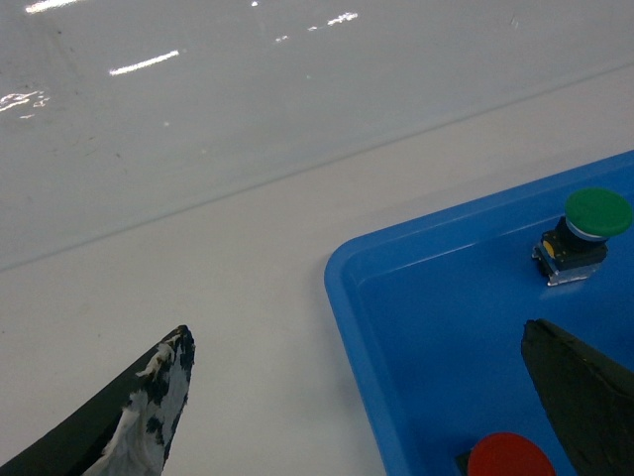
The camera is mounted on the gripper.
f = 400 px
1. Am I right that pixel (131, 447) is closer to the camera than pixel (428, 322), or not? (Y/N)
Y.
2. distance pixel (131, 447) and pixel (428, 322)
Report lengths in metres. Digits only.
0.259
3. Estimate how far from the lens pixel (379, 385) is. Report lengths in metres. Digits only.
0.256
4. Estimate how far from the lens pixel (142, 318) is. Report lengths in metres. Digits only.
0.350
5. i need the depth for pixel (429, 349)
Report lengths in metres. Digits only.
0.294
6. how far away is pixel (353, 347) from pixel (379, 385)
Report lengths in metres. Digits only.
0.030
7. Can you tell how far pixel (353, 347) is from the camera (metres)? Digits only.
0.270
